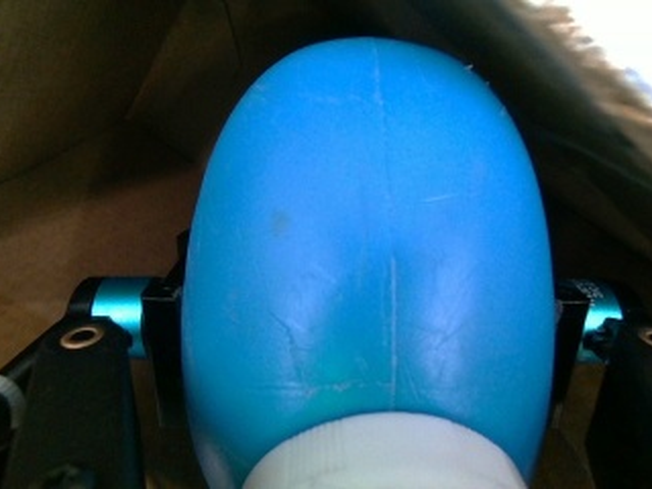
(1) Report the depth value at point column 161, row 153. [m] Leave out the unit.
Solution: 0.201
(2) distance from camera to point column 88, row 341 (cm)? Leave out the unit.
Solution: 6.9
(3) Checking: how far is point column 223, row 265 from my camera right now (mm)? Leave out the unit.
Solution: 67
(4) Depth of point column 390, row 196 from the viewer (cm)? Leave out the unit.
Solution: 6.6
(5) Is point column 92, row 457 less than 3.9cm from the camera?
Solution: no
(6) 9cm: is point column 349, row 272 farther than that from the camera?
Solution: no
